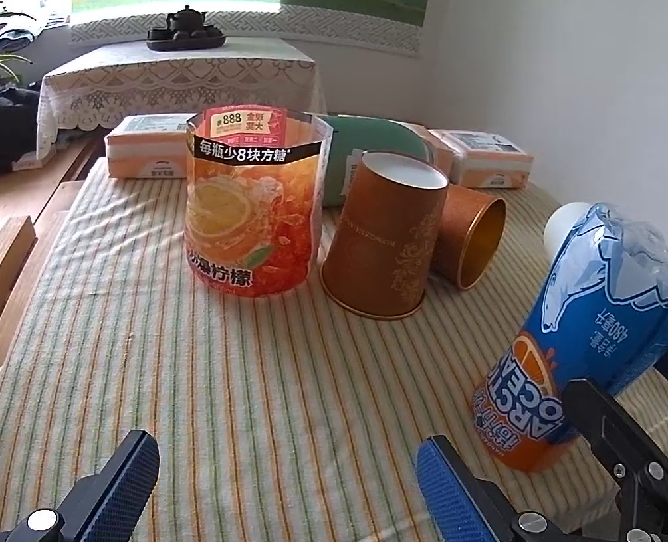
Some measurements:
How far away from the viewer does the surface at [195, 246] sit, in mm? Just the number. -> 223
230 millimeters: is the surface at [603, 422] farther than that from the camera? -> no
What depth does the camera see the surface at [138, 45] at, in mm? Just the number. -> 1129
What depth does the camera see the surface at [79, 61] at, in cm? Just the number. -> 91.1
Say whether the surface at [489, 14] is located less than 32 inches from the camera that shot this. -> no
